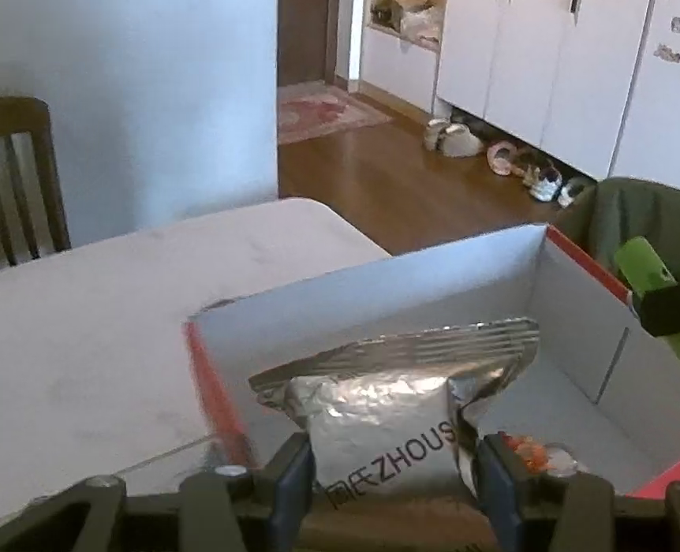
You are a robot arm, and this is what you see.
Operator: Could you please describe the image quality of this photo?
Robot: Somewhat soft and grainy
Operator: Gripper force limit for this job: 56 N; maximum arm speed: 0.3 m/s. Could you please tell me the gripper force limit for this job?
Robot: 56 N
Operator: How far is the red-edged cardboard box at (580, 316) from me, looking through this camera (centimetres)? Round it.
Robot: roughly 38 cm
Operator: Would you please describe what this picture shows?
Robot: A gripper holds a silver foil packet over an open box with red edges beside a pale table, with shoes along white cabinets in the background.
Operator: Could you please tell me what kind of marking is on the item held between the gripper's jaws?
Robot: It has dark printed lettering that includes "ZHOUS".
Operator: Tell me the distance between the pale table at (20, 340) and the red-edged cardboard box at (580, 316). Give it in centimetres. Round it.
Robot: roughly 44 cm
